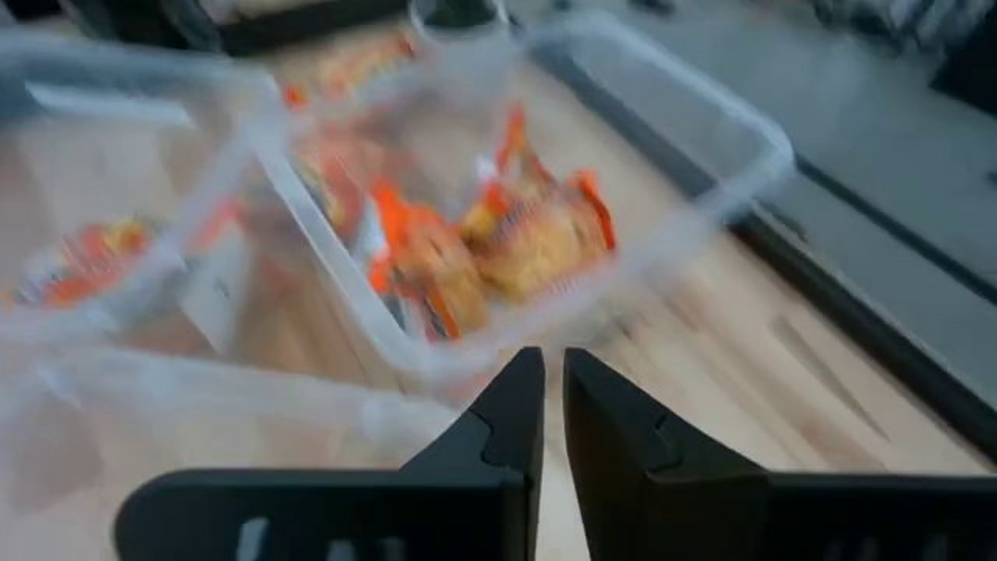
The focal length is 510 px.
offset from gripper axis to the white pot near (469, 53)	3 centimeters to the left, then 8 centimeters up.
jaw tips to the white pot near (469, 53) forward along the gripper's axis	28 centimeters.
